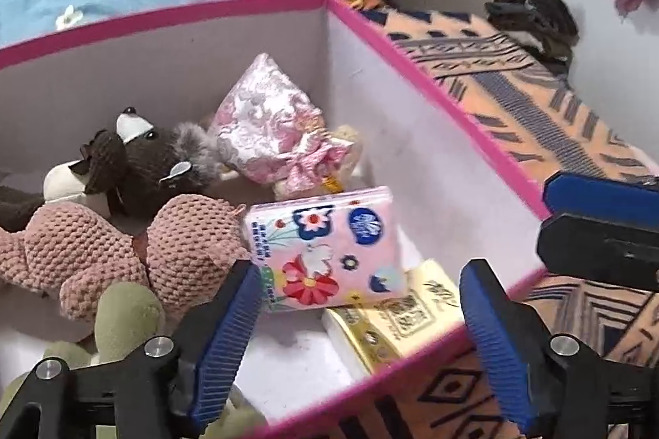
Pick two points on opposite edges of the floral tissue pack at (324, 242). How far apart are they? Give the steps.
Physical size ≈ 5.5 cm
Edge pixels: (318, 197), (333, 306)
Size in the image = √((333 − 318)² + (306 − 197)²) = 110 px
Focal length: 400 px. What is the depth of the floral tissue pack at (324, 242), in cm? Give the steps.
Depth = focal length × physical size ÷ size in the image = 400 × 5.5 ÷ 110 = 20.0 cm
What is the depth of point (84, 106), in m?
0.23
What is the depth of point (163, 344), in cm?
7.3
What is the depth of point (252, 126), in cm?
22.3
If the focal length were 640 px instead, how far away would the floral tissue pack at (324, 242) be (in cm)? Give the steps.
Depth = focal length × physical size ÷ size in the image = 640 × 5.5 ÷ 110 = 32.0 cm
